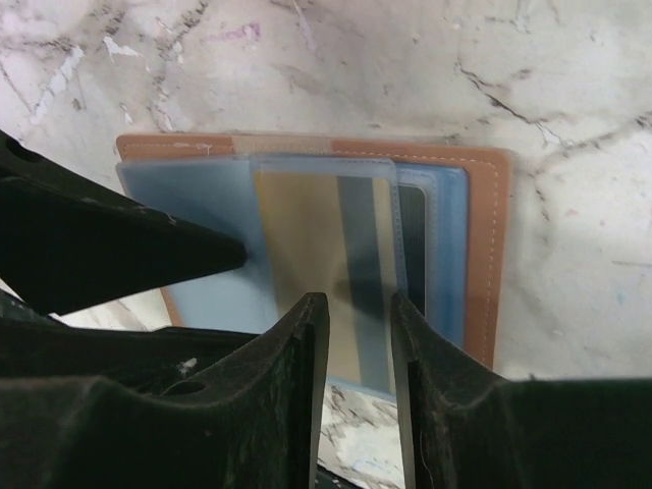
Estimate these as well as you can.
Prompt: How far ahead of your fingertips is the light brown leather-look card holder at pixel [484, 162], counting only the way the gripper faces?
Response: Around 2.2 centimeters

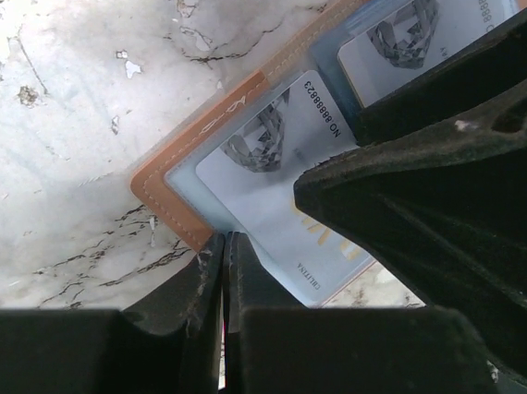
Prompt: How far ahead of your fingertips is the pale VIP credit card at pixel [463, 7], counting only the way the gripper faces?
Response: Around 6.6 centimeters

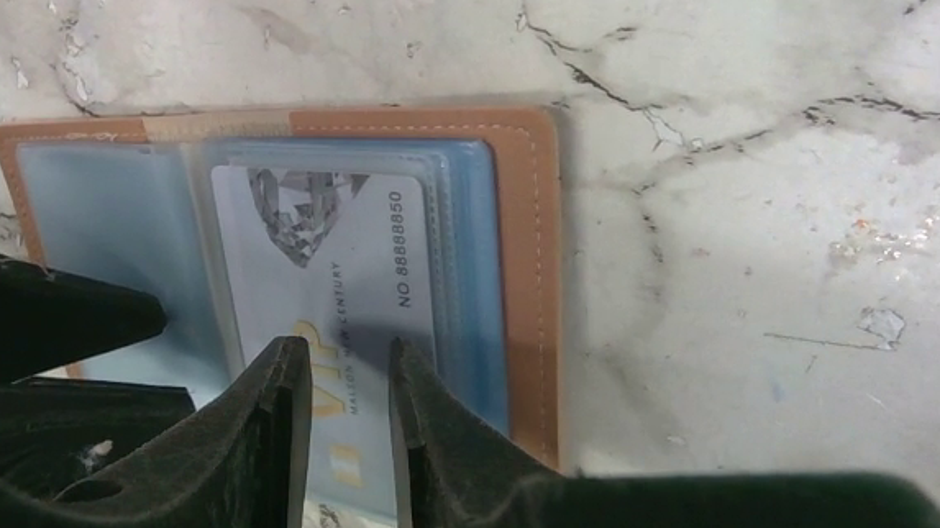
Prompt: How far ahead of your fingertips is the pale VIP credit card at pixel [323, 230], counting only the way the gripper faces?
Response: Around 2.3 centimeters

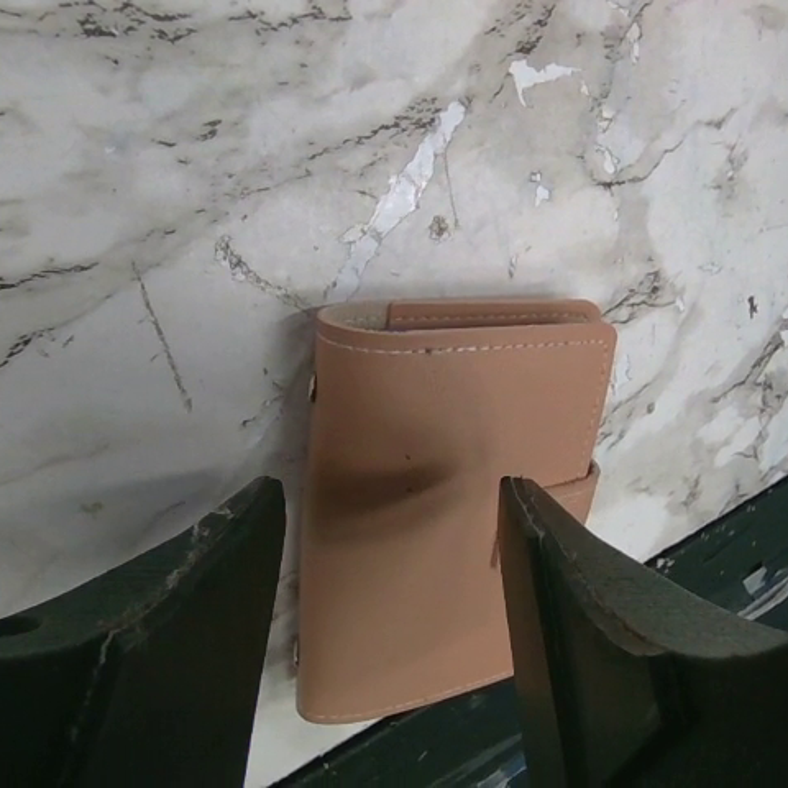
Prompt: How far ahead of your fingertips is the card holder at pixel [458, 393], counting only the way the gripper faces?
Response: Around 1.9 centimeters

